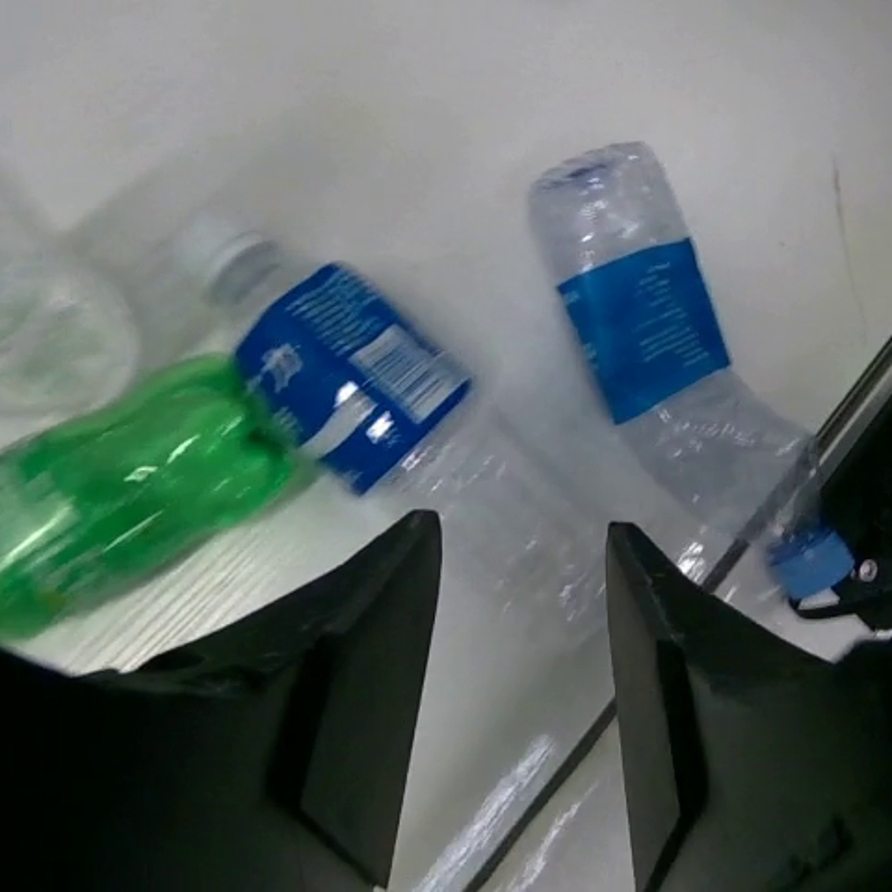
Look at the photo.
tcp to the blue-labelled bottle seen at (354,381) along the approach axis, how far
A rough figure will do. Spell it out.
Nine centimetres.

Suppose you drive the end effector forward by 9 centimetres. Would you still come up short of the green bottle seen at (104,491)?
Nope.

How far must I translate sideways so my jaws align with the green bottle seen at (104,491)? A rough figure will do. Spell it out.
Fourteen centimetres left.

